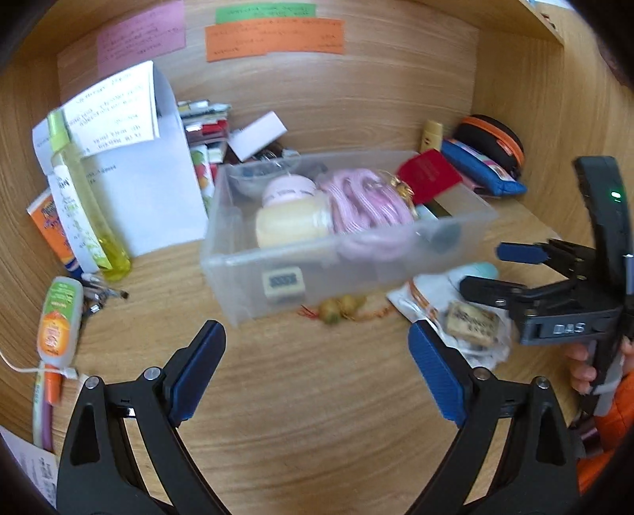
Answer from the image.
Is it the case that the spot at column 149, row 164 lies farther from the camera than the spot at column 364, row 128? Write 1 for yes and 0 for no.
Answer:
0
How far apart, point to point, are the spot at column 438, row 142 and the spot at column 364, row 128? No need to be exact. Reply in plain English.
Answer:
Best guess: 14 cm.
closer to camera: the spot at column 262, row 136 or the spot at column 505, row 256? Reply in plain English.
Answer:
That's the spot at column 505, row 256.
From the camera, how far is the spot at column 109, row 226? No need to be exact. Reply in plain English.
Answer:
Approximately 22 cm.
please estimate depth for the spot at column 483, row 267
No need to be exact. Reply in plain English.
Answer:
Approximately 19 cm.
Find the distance between the spot at column 438, row 142 and the camera. No need to be exact. Reply in plain English.
Answer:
About 38 cm from the camera.
